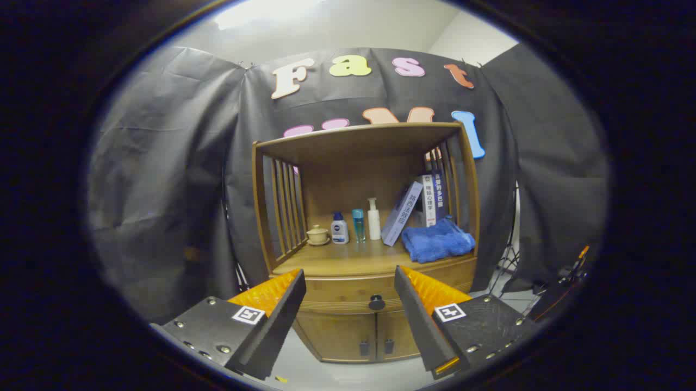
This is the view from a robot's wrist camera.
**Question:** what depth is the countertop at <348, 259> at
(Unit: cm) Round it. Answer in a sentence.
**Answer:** The camera's distance to the countertop at <348, 259> comes out to 53 centimeters.

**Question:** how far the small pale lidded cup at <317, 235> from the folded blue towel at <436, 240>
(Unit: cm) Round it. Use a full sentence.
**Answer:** Going straight from the small pale lidded cup at <317, 235> to the folded blue towel at <436, 240> covers 47 centimeters.

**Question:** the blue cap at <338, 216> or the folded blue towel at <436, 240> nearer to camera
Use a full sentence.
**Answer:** From the camera's viewpoint, the closer of the blue cap at <338, 216> and the folded blue towel at <436, 240> is the folded blue towel.

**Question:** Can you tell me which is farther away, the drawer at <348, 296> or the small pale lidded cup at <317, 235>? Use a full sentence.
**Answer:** Between the drawer at <348, 296> and the small pale lidded cup at <317, 235>, the object deeper in the scene is the small pale lidded cup.

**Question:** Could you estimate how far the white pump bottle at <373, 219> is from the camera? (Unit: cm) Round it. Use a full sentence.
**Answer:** The distance from the camera to the white pump bottle at <373, 219> is 76 centimeters.

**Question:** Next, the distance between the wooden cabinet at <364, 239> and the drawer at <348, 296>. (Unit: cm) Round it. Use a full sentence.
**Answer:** The wooden cabinet at <364, 239> and the drawer at <348, 296> are 36 centimeters apart.

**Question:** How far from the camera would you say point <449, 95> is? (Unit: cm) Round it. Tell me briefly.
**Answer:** From the lens, point <449, 95> is about 77 centimeters away.

